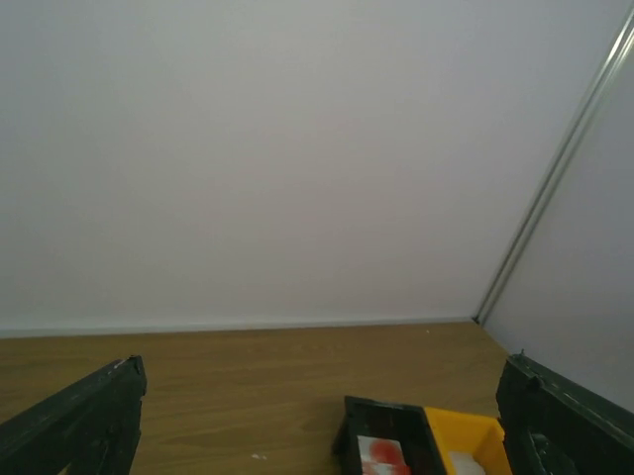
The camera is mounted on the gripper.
Of the red-and-white cards seen at (381,455) and the surface at (173,311), which lies nearer to the camera? the red-and-white cards seen at (381,455)
Guess how far the surface at (296,425) is from the lens. (in cm) 56.8 cm
How far back from the lens is the surface at (537,117), in cm? 76.3 cm
Which one is more in the foreground, the surface at (406,400) or the surface at (52,237)? the surface at (52,237)
Which is the far one, the surface at (55,457) or the surface at (330,424)? the surface at (330,424)
Please estimate how far the surface at (55,457) lies from the red-and-white cards seen at (381,455). (in cm) 56.1 cm
